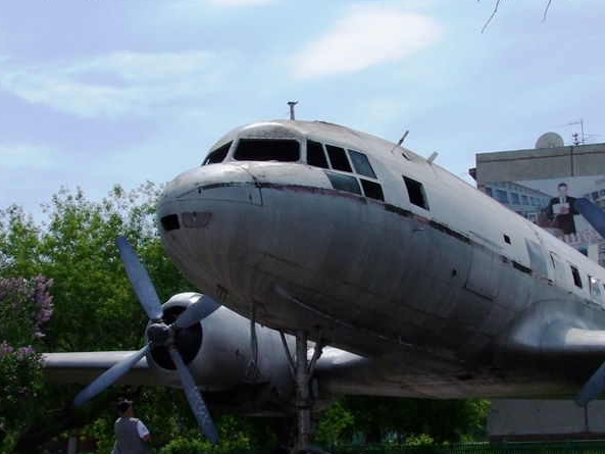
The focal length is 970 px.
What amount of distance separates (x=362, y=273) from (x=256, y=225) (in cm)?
164

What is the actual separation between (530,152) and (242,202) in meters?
49.6

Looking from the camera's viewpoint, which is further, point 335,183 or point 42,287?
point 42,287

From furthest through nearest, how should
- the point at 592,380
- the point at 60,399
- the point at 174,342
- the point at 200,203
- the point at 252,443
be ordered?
the point at 252,443 → the point at 60,399 → the point at 174,342 → the point at 592,380 → the point at 200,203

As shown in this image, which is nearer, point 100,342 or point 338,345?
point 338,345

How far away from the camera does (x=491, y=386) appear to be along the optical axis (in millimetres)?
14968

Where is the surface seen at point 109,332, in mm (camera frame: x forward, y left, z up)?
(30046, 5919, -3234)

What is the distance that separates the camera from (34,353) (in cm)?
1545

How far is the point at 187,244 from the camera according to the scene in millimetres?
10069

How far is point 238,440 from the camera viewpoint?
32703 mm

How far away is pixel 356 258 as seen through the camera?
10772 mm

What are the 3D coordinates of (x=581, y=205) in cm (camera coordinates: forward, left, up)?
(1271, -368, 28)

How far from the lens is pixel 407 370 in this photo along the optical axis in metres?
13.9

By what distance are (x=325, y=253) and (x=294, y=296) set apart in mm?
647

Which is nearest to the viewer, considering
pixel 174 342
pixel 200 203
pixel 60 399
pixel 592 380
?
pixel 200 203

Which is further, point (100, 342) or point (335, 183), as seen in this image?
point (100, 342)

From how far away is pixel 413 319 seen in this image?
1205cm

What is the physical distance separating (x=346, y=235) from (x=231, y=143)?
1.74m

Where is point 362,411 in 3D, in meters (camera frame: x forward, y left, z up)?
(30.90, -1.92, -5.90)

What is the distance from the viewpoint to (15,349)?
605 inches

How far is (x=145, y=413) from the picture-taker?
29.5 metres

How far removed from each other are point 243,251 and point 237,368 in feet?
18.9

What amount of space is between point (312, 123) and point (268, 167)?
1494 mm
